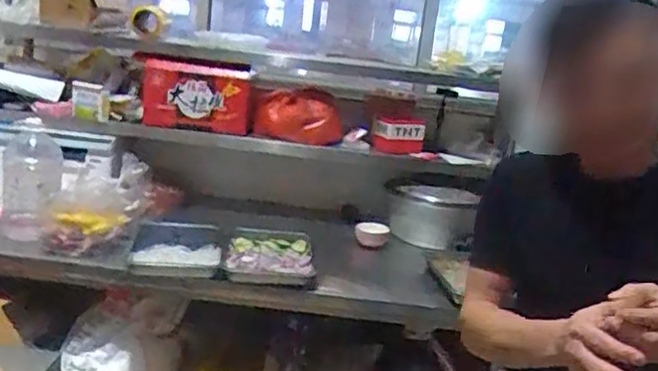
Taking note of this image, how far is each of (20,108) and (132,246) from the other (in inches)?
25.86

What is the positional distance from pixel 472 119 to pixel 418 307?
0.89 metres

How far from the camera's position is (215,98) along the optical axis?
2.00 metres

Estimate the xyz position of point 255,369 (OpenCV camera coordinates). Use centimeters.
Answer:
(-21.2, 52.8, 185.5)

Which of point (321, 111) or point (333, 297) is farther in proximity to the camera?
point (321, 111)

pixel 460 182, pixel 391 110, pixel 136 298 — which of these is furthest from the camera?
pixel 391 110

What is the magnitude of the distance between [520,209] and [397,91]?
1.39 m

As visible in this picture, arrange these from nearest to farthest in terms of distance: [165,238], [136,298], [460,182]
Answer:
[136,298] → [165,238] → [460,182]

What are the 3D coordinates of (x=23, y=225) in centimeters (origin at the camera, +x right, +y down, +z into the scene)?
(-78.9, 10.3, 166.8)

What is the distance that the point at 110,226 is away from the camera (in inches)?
70.48

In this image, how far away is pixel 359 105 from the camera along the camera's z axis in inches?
86.16

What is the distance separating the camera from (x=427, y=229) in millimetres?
2152

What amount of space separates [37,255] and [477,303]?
4.014ft

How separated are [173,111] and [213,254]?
540mm

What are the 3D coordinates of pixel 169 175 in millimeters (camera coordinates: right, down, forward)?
(-546, -36, 2207)

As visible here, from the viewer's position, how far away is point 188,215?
1.94m

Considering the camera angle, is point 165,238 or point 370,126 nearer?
point 165,238

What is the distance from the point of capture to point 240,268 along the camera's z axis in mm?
1679

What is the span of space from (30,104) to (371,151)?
3.555 ft

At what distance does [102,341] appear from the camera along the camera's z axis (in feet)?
6.00

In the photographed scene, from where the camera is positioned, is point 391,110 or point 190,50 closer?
point 190,50

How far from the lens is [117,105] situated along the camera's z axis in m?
2.07

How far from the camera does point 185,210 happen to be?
78.28 inches
